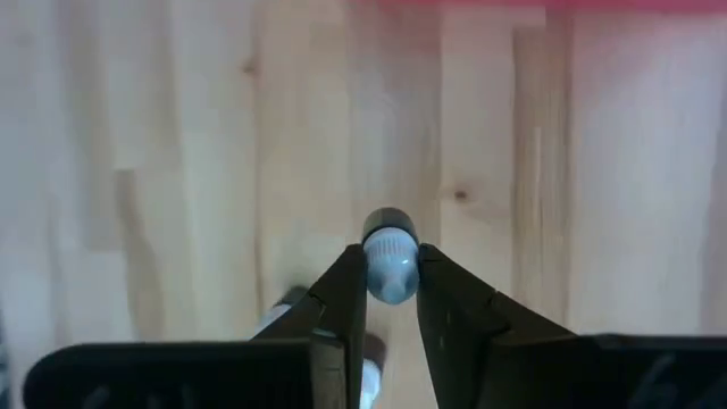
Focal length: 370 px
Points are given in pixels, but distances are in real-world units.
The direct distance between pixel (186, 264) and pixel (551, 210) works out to 18.9 cm.
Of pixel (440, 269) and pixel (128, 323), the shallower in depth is pixel (440, 269).
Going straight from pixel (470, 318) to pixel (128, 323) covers 22.3 cm.
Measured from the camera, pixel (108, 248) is 21.2 cm away.
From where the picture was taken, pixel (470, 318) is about 6.7 cm away.
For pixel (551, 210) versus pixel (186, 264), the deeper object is pixel (186, 264).
